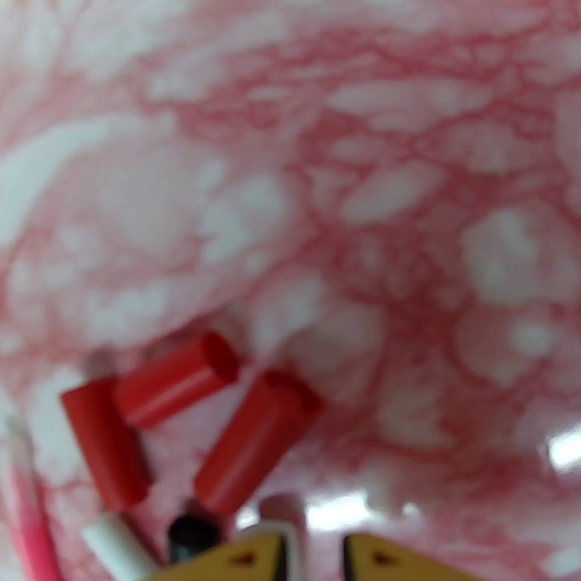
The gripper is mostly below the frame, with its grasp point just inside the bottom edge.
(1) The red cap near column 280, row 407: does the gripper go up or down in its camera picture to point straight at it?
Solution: Up
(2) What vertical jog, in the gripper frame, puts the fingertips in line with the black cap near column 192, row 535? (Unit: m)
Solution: Down by 0.027m
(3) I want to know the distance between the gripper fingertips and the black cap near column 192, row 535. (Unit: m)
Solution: 0.053m
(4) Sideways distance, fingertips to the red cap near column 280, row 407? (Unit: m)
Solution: Left by 0.011m
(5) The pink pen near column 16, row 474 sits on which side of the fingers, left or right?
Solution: Left
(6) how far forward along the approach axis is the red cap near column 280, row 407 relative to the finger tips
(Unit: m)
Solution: 0.027m
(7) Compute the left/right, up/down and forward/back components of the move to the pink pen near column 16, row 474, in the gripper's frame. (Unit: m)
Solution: Left by 0.115m, down by 0.035m, forward by 0.047m
